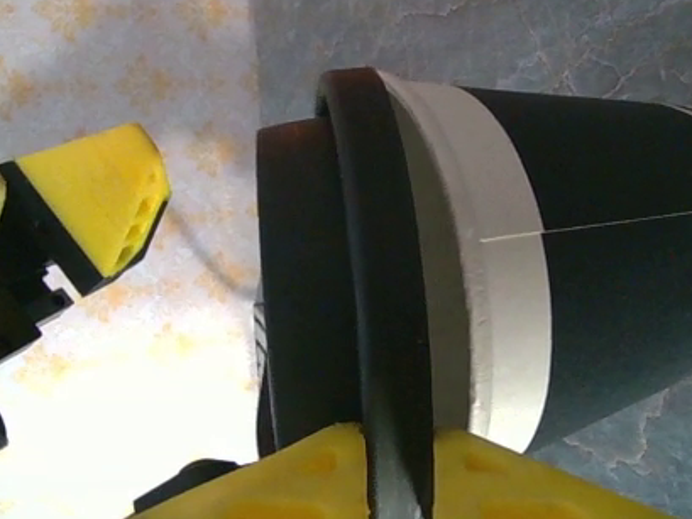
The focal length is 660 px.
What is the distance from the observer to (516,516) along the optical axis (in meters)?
0.071

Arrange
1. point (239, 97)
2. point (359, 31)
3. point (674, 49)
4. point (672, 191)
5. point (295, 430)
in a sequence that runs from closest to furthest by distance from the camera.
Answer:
point (295, 430) → point (672, 191) → point (674, 49) → point (359, 31) → point (239, 97)

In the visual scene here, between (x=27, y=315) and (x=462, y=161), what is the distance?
221 mm

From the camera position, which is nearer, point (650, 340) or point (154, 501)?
point (650, 340)

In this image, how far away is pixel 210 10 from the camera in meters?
0.674

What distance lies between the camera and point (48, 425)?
2.395 ft

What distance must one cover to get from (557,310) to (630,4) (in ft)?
0.467

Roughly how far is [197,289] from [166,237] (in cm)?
6.9

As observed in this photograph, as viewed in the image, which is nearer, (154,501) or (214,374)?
(154,501)

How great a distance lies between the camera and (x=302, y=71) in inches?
19.72

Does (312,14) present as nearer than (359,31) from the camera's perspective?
No

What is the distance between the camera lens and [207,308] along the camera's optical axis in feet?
2.496

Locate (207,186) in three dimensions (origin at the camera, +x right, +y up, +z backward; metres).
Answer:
(-0.148, 0.079, -0.723)

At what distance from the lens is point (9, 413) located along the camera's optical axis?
71.2cm

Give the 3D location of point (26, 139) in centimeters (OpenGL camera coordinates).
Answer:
(-30.3, 11.5, -64.8)

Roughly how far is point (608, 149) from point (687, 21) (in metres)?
0.094

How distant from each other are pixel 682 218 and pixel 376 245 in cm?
6.4

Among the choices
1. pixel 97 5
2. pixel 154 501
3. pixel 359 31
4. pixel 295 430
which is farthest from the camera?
pixel 97 5

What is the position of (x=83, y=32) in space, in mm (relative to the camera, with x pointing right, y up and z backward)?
(-250, 217, -640)

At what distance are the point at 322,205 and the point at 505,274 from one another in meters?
0.029

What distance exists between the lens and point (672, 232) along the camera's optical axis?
0.370ft

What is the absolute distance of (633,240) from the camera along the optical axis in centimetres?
10.8

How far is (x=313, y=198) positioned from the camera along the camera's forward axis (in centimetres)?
9.9
